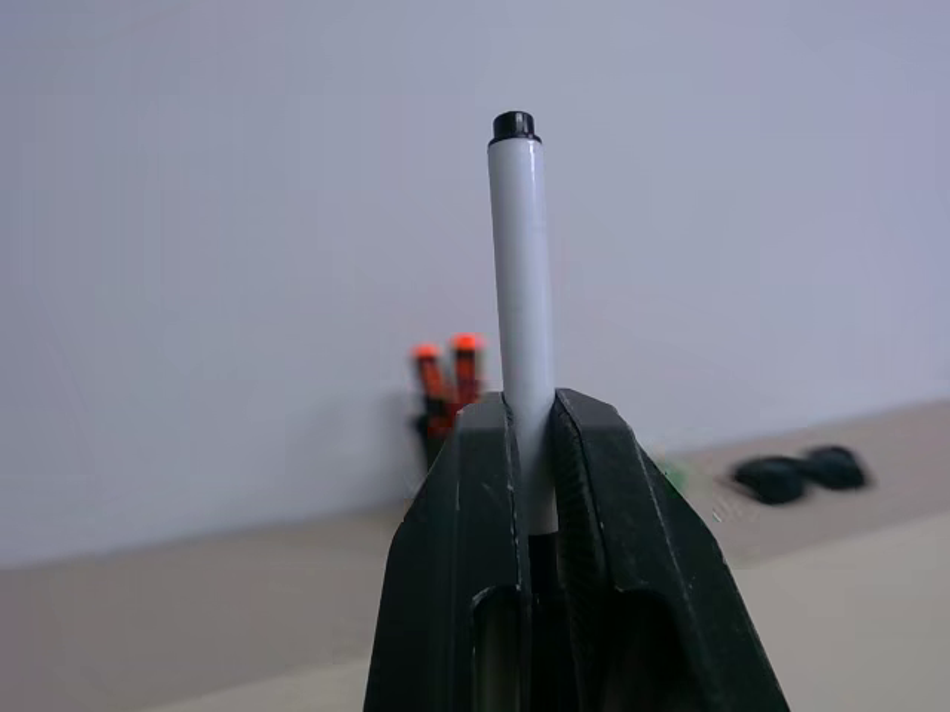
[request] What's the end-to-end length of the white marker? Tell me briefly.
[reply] It comes to about 67 millimeters.
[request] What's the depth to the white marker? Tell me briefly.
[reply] Looks like 93 millimeters.
